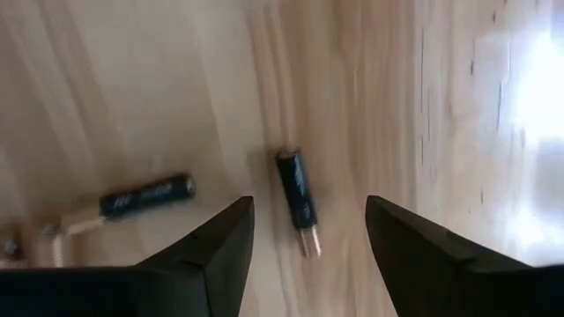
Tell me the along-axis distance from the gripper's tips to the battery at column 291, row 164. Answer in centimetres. 0.5 cm.
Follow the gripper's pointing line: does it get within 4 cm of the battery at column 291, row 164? Yes.
